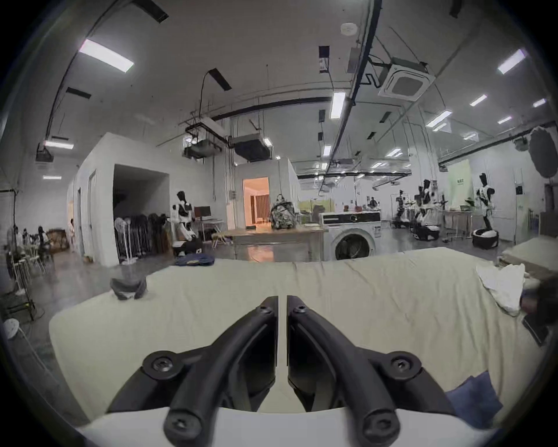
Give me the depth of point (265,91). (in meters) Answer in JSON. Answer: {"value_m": 4.001}
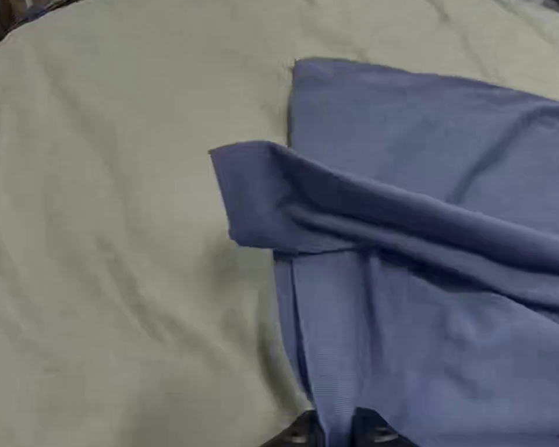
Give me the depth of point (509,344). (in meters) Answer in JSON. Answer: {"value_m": 0.135}
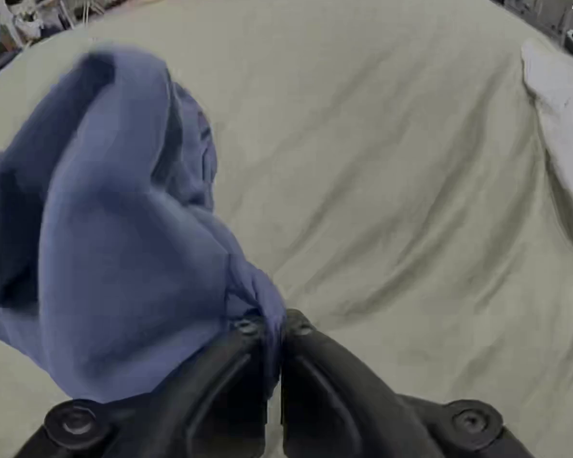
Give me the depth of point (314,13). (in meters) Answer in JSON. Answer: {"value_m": 0.319}
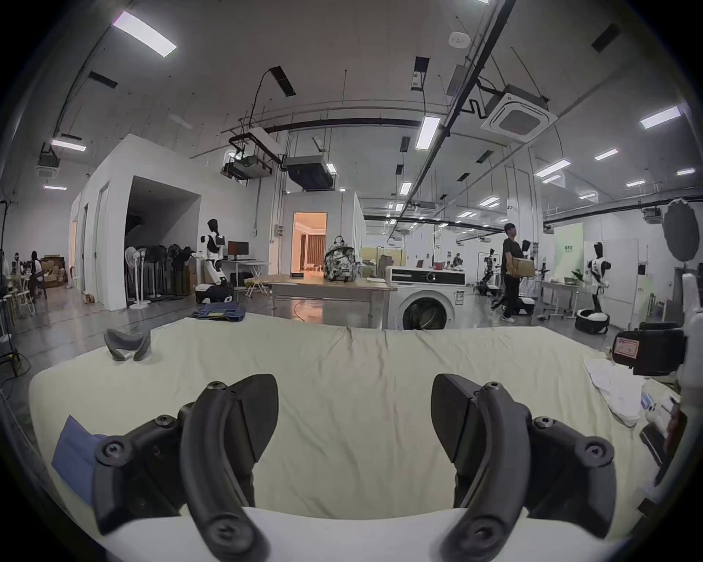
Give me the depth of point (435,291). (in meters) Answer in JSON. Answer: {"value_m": 1.449}
